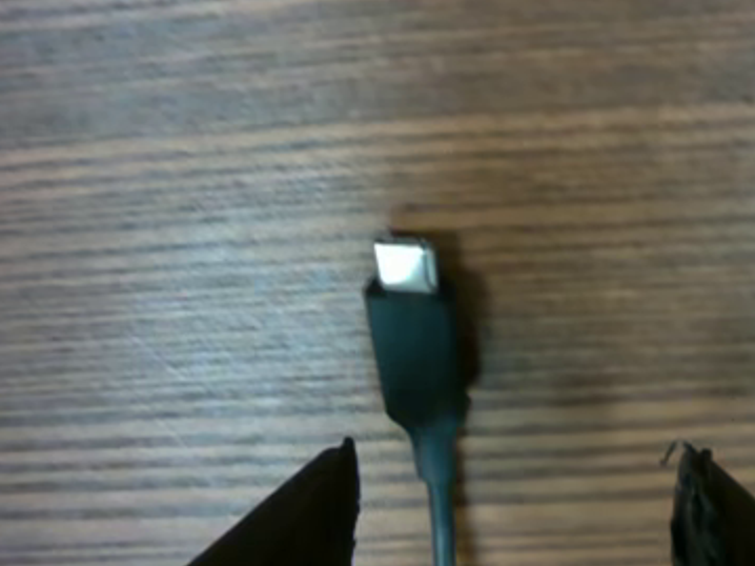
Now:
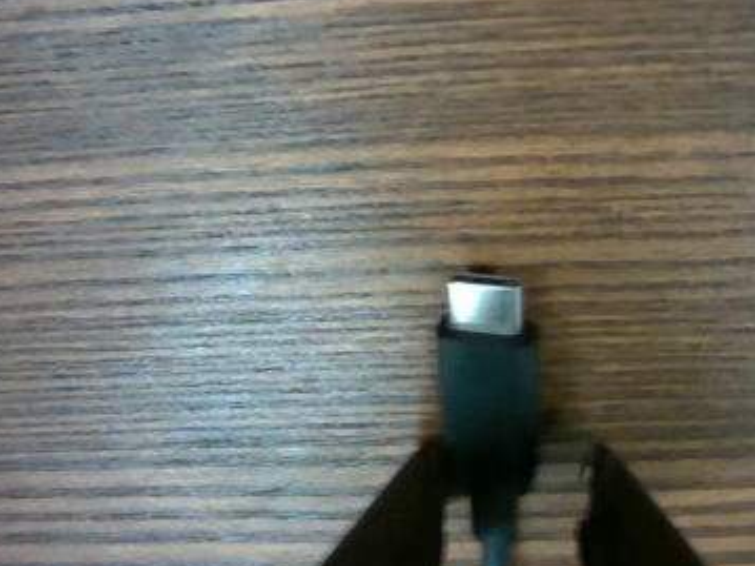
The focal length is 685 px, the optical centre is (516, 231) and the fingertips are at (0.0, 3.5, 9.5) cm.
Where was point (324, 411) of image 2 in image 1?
[295, 365]
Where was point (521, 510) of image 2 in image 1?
[463, 452]
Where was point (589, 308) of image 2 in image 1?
[525, 267]
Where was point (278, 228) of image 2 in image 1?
[244, 201]
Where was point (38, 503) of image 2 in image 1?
[42, 455]
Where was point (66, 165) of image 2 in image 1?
[52, 148]
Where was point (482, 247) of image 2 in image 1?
[425, 214]
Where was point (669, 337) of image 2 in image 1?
[598, 293]
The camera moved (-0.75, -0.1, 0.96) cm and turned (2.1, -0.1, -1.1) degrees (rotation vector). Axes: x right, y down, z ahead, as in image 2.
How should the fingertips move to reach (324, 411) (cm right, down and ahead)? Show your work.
In image 1: (295, 365)
Lens distortion: small
With the camera's turn undone = (295, 365) rotated by (-2.1, 0.1, 1.1) degrees = (292, 387)
Shift in x = 292 - 324 = -32 px
Pixels from centre = 292 - 516 = -224 px
Depth = (focal length * move right - pixels from centre * move ahead) / shift = (685 * (-0.75) - (-224) * 0.96) / (-32) = (-513.75 - (-215.04)) / (-32) = -298.71 / (-32) = 9.3 cm
Right of the camera = (x - centre x) * depth / focal length = (324 - 516) * 9.3 / 685 = -2.6 cm
Down from the camera = (y - centre y) * depth / focal length = (411 - 231) * 9.3 / 685 = 2.4 cm
Offset = (right, down, depth) - fingertips = (-2.6, 2.4, 9.3) - (0.0, 3.5, 9.5) = (-2.6, -1.1, -0.2) cm
Between the fingers? maybe
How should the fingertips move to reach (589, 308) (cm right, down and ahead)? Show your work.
In image 1: (525, 267)
Lens distortion: small
With the camera's turn undone = (525, 267) rotated by (-2.1, 0.1, 1.1) degrees = (525, 292)
Shift in x = 525 - 589 = -64 px
Pixels from centre = 525 - 516 = 9 px
Depth = (focal length * move right - pixels from centre * move ahead) / shift = (685 * (-0.75) - 9 * 0.96) / (-64) = (-513.75 - 8.64) / (-64) = -522.39 / (-64) = 8.2 cm
Right of the camera = (x - centre x) * depth / focal length = (589 - 516) * 8.2 / 685 = 0.9 cm
Down from the camera = (y - centre y) * depth / focal length = (308 - 231) * 8.2 / 685 = 0.9 cm
Offset = (right, down, depth) - fingertips = (0.9, 0.9, 8.2) - (0.0, 3.5, 9.5) = (0.9, -2.6, -1.3) cm
Between the fingers? no
